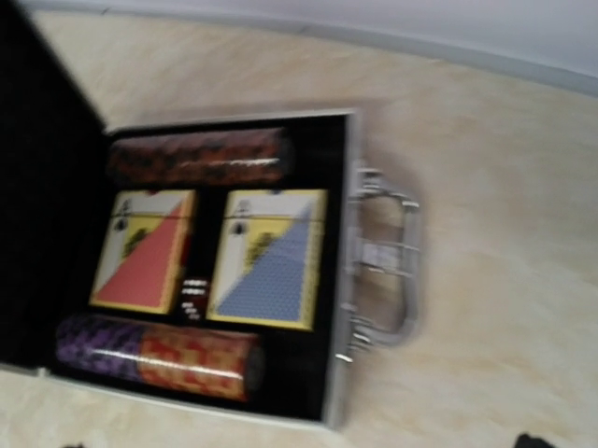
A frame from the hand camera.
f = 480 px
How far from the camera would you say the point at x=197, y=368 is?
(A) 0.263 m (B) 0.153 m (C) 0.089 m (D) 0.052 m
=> A
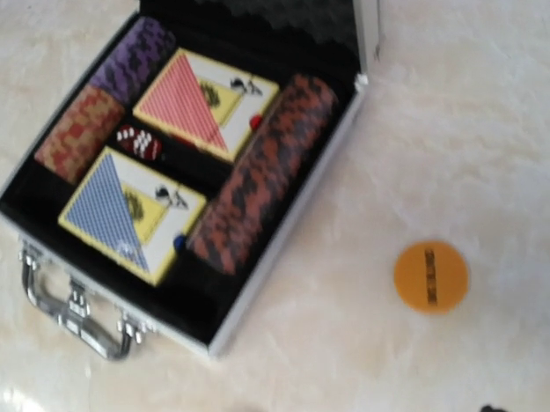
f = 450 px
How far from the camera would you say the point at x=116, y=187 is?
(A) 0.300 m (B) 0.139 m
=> A
